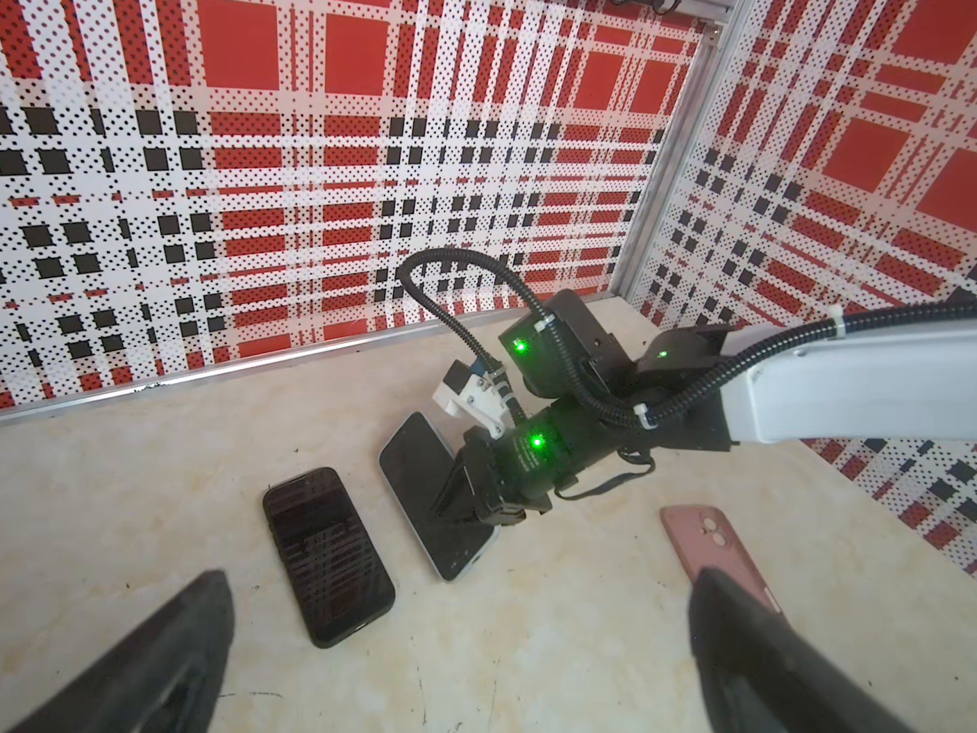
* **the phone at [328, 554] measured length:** 14.9 cm
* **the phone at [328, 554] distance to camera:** 42.0 cm
